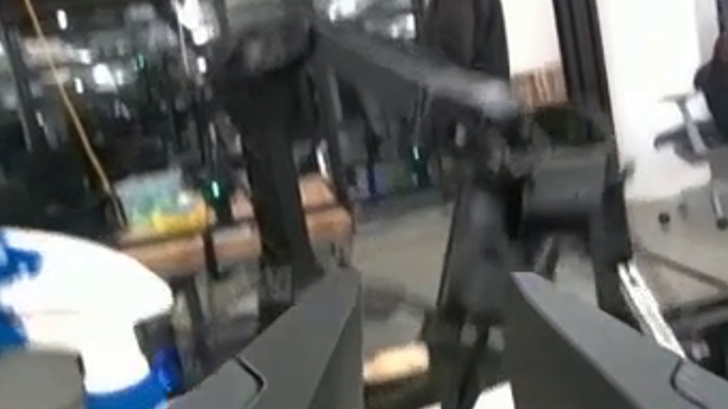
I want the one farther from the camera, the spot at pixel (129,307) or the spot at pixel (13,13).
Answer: spot at pixel (13,13)
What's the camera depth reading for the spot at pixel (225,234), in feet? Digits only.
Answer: 6.9
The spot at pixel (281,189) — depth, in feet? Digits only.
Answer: 2.3
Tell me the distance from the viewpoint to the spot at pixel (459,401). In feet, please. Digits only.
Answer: 1.7
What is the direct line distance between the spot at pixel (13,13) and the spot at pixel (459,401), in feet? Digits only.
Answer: 15.7
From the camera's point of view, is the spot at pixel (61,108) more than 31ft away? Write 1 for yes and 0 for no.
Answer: 0
